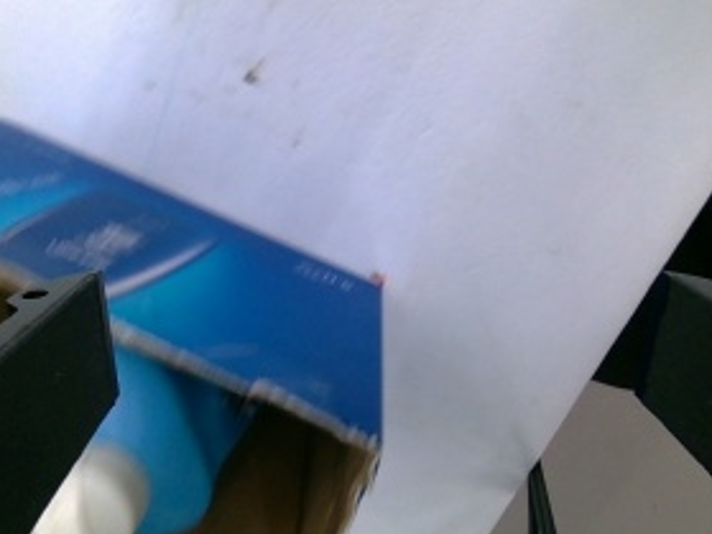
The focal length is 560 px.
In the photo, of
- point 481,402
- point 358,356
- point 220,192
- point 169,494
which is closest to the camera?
point 169,494

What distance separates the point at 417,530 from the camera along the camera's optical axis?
38.5 cm

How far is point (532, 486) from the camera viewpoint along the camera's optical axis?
1.191ft

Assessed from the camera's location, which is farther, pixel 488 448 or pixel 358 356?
pixel 488 448

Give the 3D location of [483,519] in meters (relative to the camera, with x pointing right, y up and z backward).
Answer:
(0.087, -0.174, -0.381)

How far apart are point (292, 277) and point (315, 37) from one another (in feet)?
0.424

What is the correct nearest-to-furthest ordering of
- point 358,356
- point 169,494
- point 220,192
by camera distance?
point 169,494 → point 358,356 → point 220,192

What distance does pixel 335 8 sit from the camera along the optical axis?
0.293 m

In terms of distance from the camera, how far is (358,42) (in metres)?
0.297

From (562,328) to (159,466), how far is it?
0.250m

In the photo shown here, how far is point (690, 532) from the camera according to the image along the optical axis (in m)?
1.271

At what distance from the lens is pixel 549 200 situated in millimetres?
318

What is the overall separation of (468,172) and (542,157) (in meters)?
0.041

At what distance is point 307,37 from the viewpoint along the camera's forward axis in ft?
0.974

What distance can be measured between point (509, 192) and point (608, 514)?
4.013 feet

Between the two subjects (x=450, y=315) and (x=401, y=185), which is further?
(x=450, y=315)

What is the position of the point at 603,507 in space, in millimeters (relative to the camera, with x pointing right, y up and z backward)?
(556, -541, -1259)

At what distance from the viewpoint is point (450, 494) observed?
14.79 inches

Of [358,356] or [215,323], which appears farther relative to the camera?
[358,356]

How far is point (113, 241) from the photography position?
8.74 inches

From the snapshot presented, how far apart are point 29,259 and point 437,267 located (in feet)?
0.717

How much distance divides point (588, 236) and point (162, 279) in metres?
0.237

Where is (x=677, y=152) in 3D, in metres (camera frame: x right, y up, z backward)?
(0.174, 0.062, -0.309)
